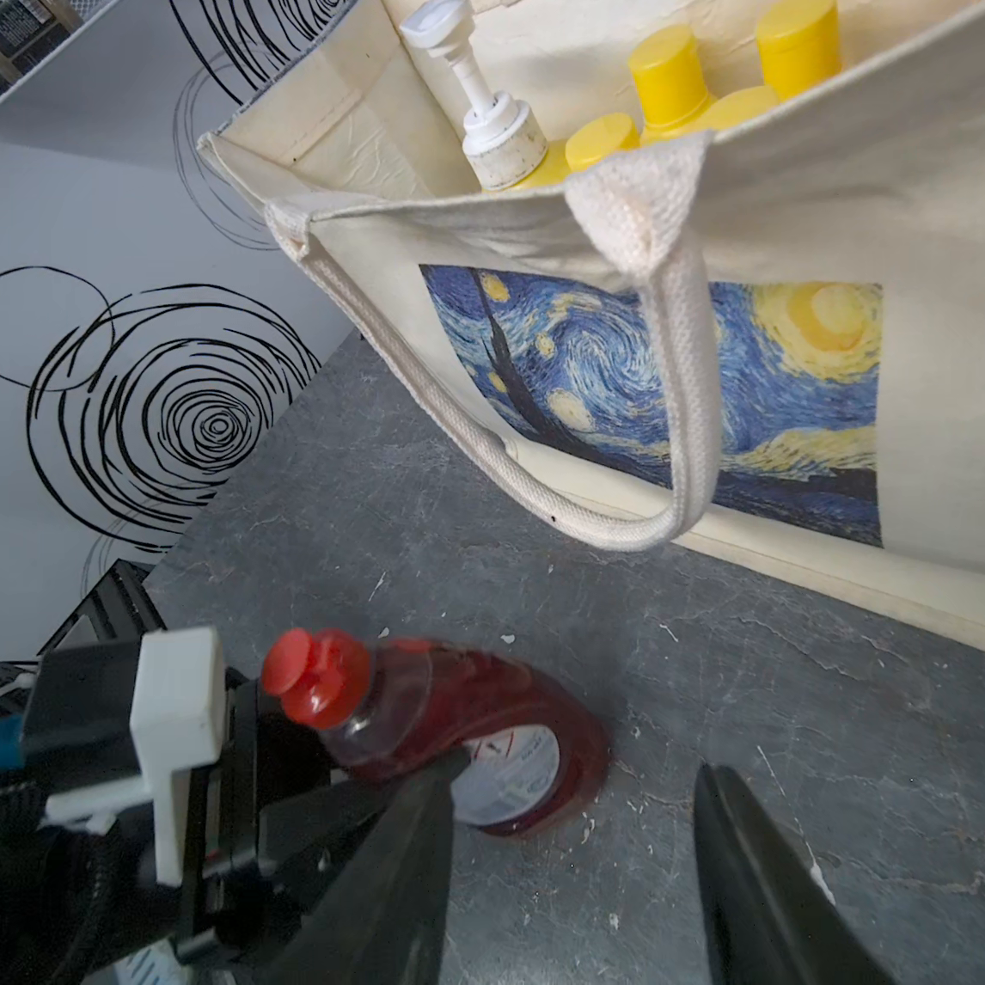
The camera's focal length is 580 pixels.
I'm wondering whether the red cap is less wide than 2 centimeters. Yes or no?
No.
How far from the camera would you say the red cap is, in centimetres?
About 19.5 centimeters.
